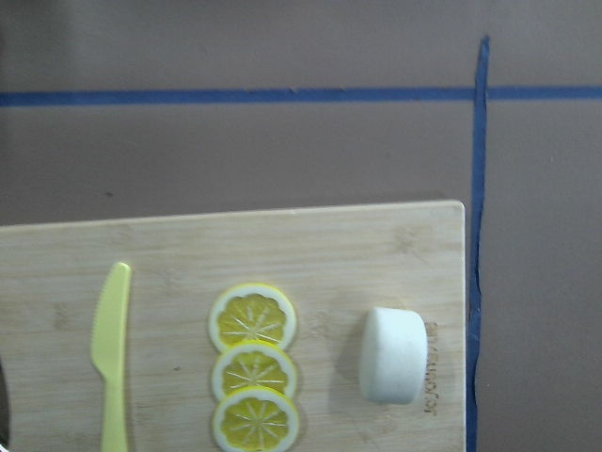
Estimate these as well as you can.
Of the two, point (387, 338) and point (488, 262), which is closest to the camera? Point (387, 338).
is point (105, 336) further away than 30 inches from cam No.
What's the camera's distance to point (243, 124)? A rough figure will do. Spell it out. Twelve inches.
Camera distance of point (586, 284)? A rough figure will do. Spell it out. Thirteen inches.
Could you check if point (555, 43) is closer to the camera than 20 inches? Yes.
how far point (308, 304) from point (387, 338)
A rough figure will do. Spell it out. Two inches.
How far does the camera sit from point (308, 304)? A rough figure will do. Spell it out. Twelve inches.
